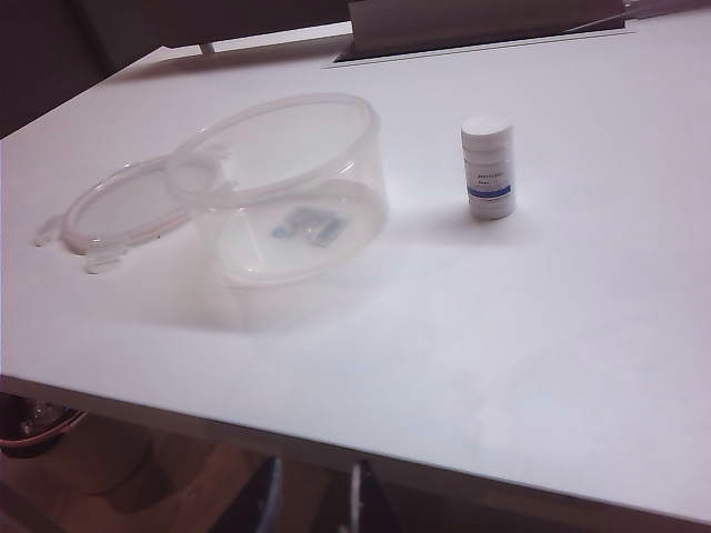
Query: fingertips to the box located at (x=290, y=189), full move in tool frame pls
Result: Go 3.9 cm to the left, 3.8 cm down and 21.9 cm forward.
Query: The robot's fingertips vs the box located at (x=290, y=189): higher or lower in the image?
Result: In the image, the robot's fingertips appear lower than the box located at (x=290, y=189).
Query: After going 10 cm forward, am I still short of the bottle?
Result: yes
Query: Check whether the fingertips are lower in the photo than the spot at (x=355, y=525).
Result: No.
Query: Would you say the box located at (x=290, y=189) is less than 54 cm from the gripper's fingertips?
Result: yes
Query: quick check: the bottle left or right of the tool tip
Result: Right, no doubt.
